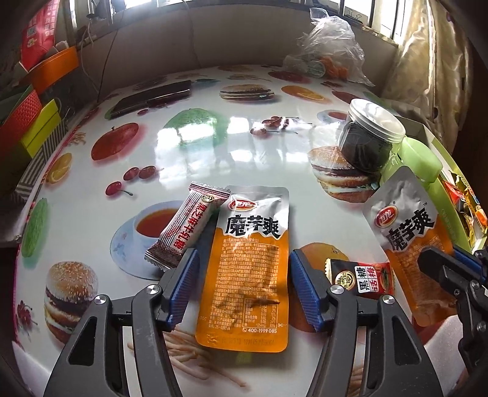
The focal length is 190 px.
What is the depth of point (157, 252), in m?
0.112
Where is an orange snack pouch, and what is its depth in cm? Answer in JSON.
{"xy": [243, 315], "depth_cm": 9.1}
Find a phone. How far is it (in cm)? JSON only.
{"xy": [173, 91], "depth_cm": 27.7}
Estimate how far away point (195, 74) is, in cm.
35.7
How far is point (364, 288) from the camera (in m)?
0.095
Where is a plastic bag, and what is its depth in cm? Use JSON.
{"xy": [328, 60], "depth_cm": 32.9}
